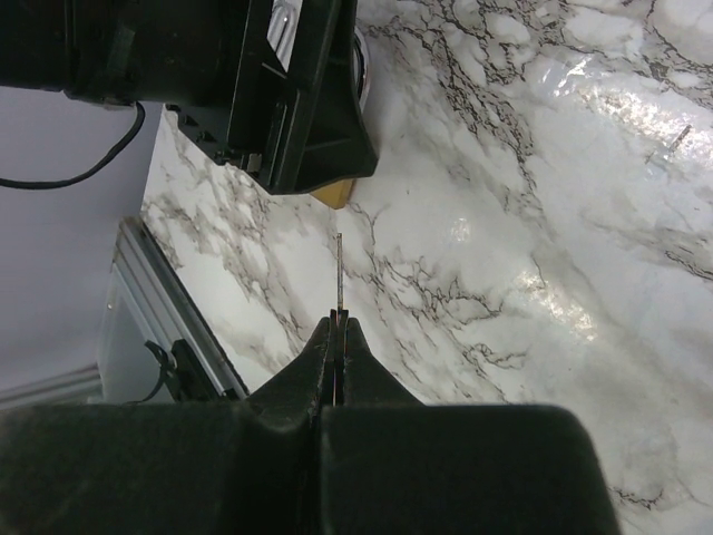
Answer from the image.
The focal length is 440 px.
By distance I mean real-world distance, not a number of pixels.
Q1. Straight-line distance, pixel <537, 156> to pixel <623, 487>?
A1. I'd say 15.4 cm.

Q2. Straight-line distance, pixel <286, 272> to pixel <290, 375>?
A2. I'd say 24.8 cm.

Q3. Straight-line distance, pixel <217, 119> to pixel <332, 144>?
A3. I'd say 5.8 cm.

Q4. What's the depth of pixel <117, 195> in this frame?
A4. It's 52.6 cm away.

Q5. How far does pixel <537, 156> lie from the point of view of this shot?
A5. 20.3 cm or so.

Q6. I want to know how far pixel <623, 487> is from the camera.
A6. I'd estimate 19.2 cm.

